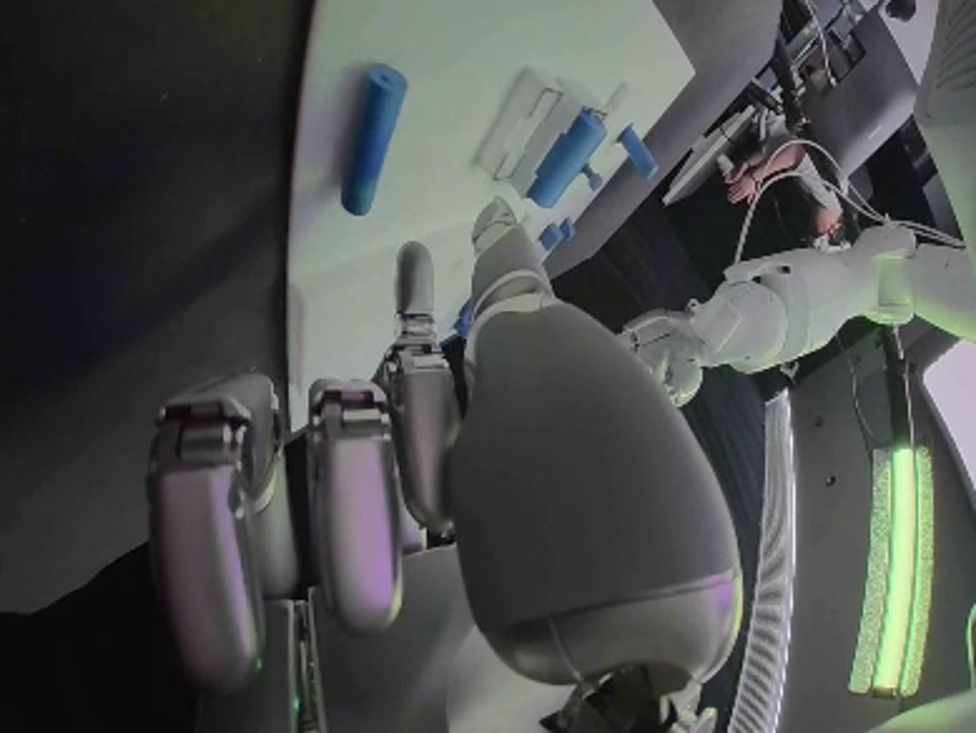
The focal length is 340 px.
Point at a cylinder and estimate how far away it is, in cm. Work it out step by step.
Position in the image: (370, 136)
Edges: (359, 213), (389, 68)
Size in the image = sqrt((389 - 359)**2 + (213 - 68)**2) = 148 px
Actual size ~ 4.7 cm
Depth = focal length * actual size / size in the image = 340 * 4.7 / 148 = 10.8 cm
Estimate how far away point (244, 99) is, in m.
0.08
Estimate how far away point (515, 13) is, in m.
0.12
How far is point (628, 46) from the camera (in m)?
0.18
